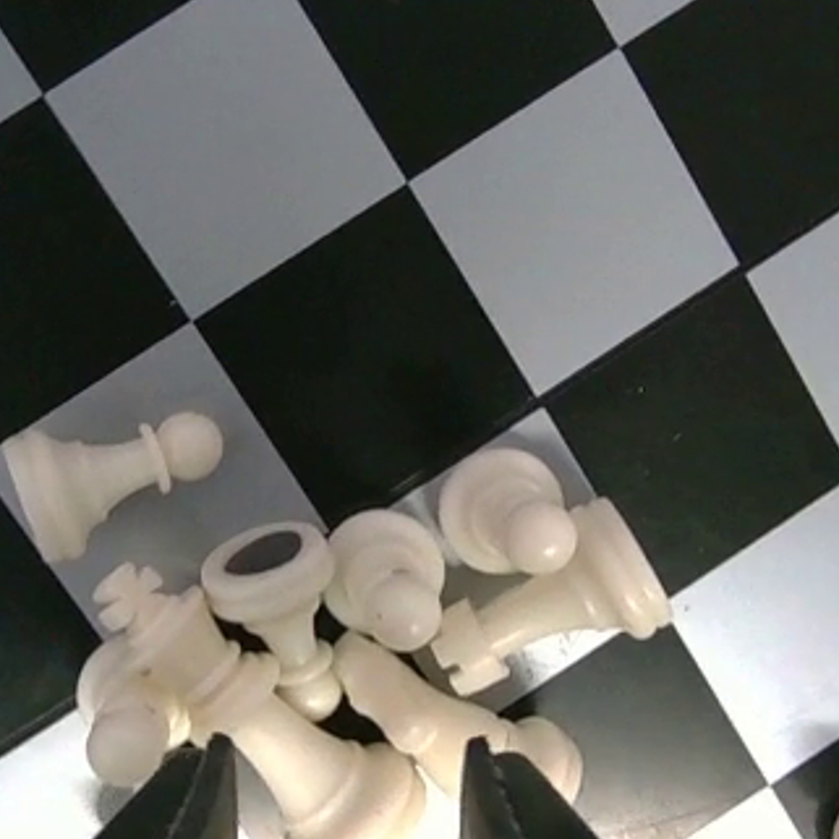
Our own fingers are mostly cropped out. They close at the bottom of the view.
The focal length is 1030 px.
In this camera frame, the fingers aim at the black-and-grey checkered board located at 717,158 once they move up.
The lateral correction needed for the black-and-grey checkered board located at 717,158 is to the right.
